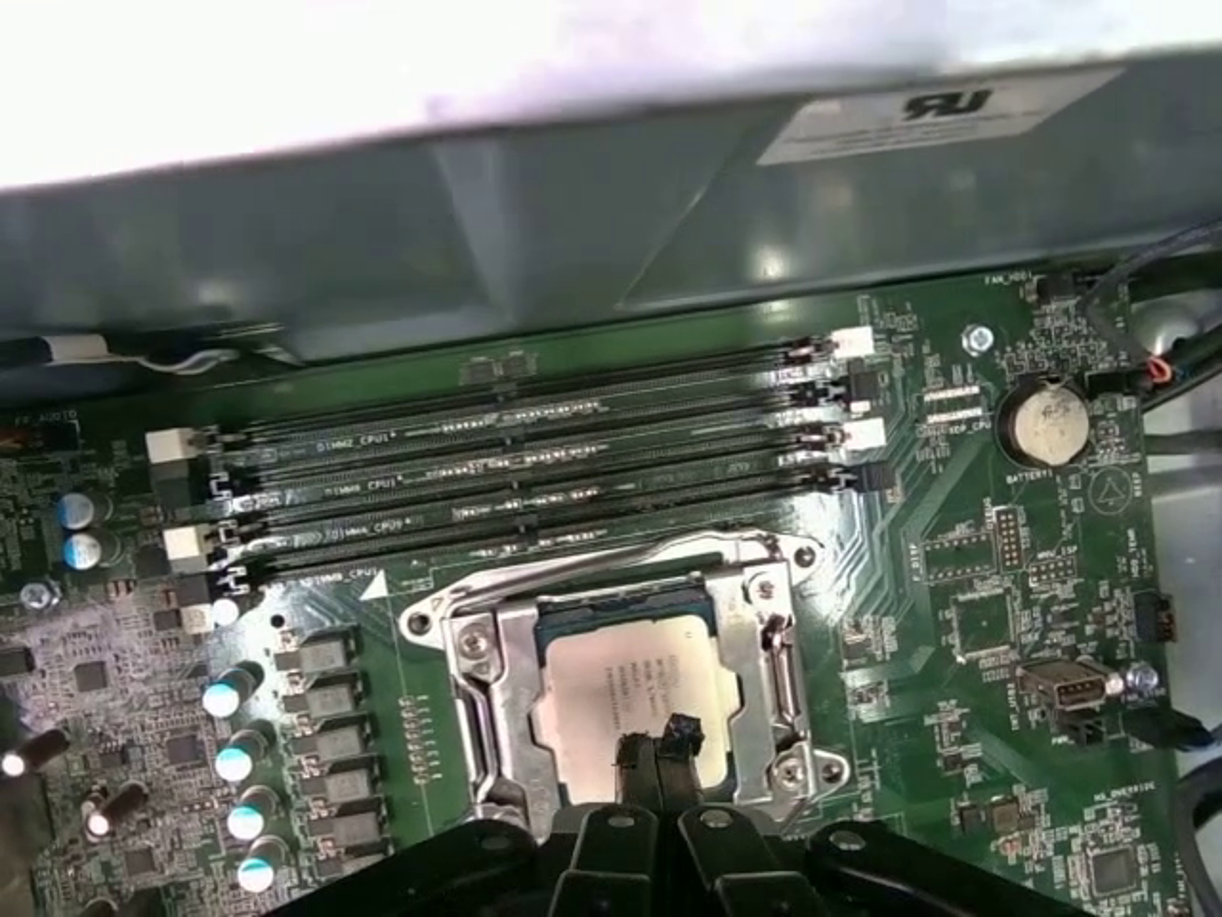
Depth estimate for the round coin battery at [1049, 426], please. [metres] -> 0.188 metres
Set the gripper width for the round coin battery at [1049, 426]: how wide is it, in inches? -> 0.9 inches
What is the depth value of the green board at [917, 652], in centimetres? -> 19.4 centimetres
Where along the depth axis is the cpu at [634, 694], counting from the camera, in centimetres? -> 17.8 centimetres
